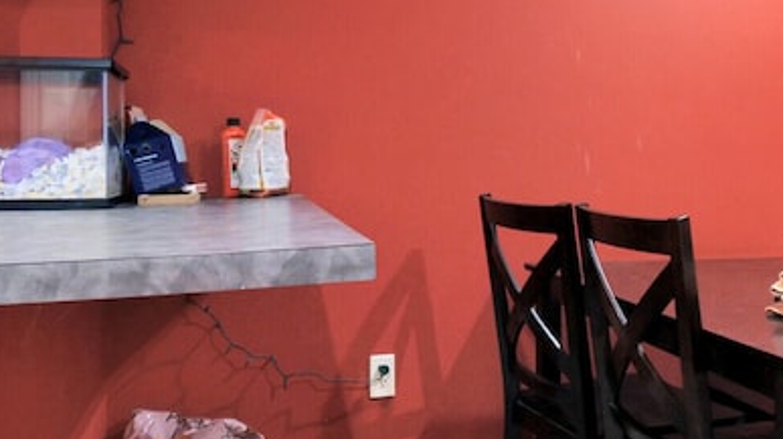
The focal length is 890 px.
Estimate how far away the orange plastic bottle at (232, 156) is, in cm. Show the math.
Edge pixels: (232, 116), (232, 197)
Real size ≈ 20.6 cm
Size in pixels = 197 - 116 = 81 px
Depth = focal length × real size / size in pixels = 890 × 20.6 / 81 = 226.3 cm
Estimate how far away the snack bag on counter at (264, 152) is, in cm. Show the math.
Edge pixels: (260, 109), (266, 196)
Real size ≈ 21.9 cm
Size in pixels = √((266 - 260)² + (196 - 109)²) = 87 px
Depth = focal length × real size / size in pixels = 890 × 21.9 / 87 = 224.0 cm
